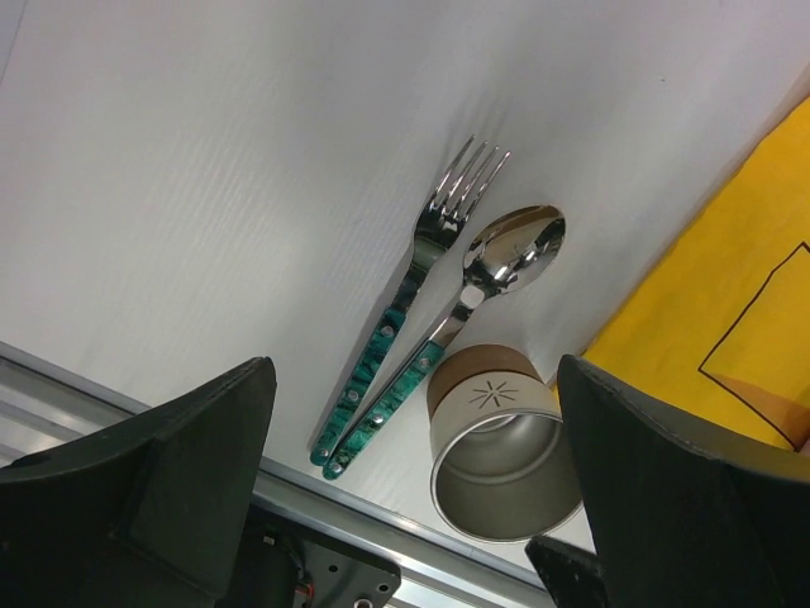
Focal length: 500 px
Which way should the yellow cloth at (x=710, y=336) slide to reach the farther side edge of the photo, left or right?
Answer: left
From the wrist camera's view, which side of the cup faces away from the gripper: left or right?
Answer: right
